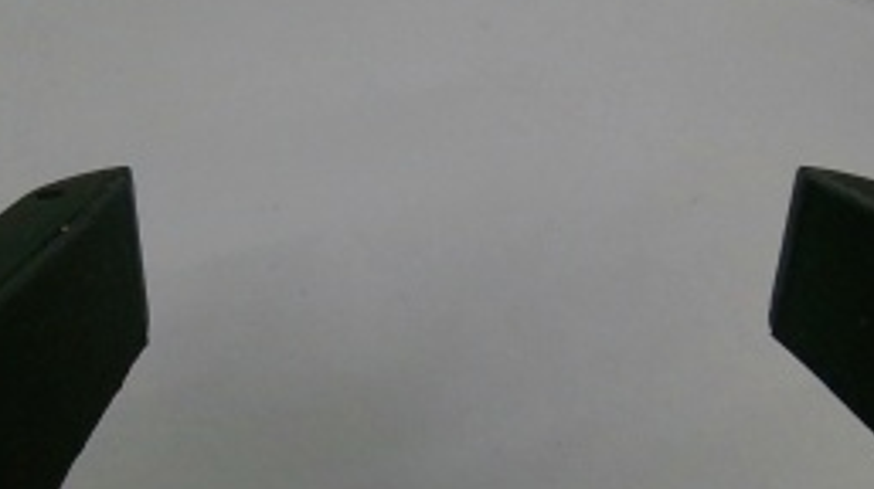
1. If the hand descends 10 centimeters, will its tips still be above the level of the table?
no
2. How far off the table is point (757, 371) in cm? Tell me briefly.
It's 0 centimeters up.
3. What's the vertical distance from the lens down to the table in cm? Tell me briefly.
The camera is at 14 centimeters.
